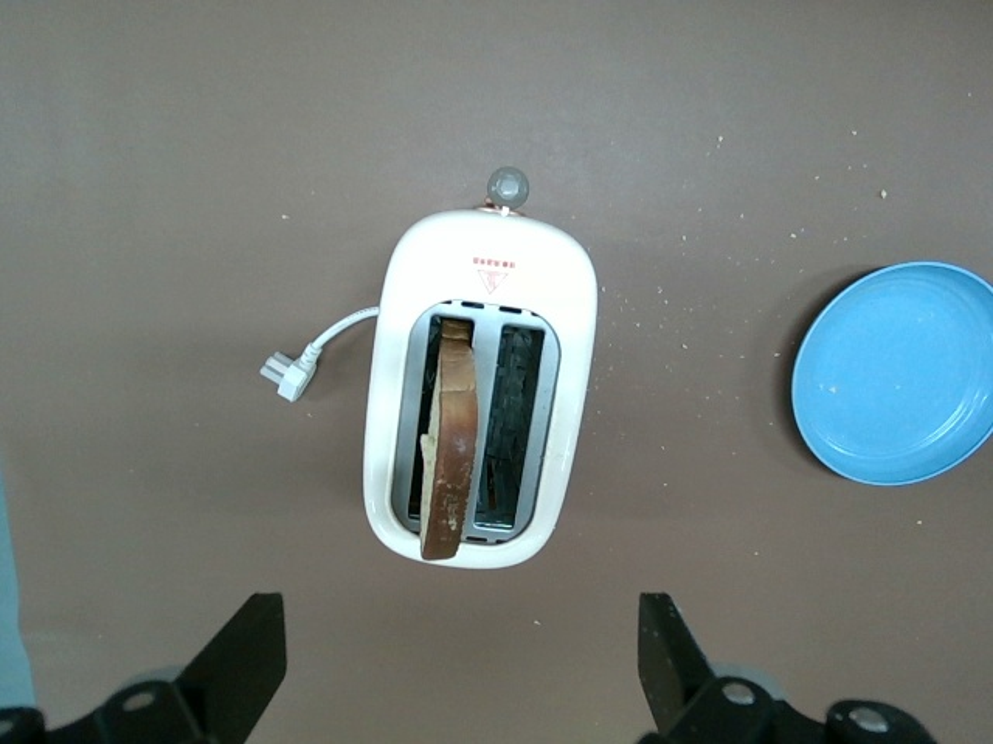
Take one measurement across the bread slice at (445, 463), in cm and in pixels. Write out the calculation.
Actual size ~ 13.7 cm
Opposite edges: (436, 558), (460, 320)
Apparent size = sqrt((460 - 436)**2 + (558 - 320)**2) = 239 px
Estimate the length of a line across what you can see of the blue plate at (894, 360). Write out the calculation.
Actual size ~ 19.4 cm
Opposite edges: (892, 267), (892, 484)
Apparent size = 484 - 267 = 217 px
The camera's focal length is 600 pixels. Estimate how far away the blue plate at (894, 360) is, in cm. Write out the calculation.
Depth = focal length * actual size / apparent size = 600 * 19.4 / 217 = 53.6 cm
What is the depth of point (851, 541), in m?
0.57
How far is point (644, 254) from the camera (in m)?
0.50
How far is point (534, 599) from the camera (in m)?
0.57
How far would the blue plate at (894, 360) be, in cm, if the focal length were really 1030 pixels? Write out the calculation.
Depth = focal length * actual size / apparent size = 1030 * 19.4 / 217 = 92.1 cm
